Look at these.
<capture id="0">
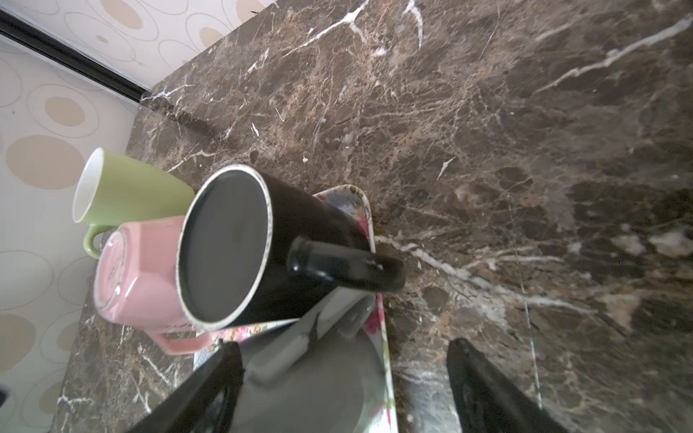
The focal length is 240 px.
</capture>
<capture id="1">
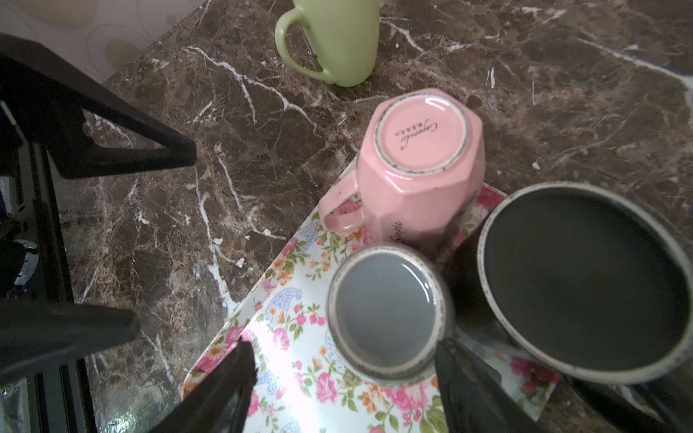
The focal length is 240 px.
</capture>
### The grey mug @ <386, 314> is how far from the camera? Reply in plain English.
0.111 m from the camera.

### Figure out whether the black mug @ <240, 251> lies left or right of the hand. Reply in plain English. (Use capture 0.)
Going by the photo, left.

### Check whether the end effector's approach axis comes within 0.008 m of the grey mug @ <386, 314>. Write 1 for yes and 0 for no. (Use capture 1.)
0

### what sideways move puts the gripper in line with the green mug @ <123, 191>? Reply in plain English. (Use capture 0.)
Roughly 0.244 m to the left for the green mug @ <123, 191>.

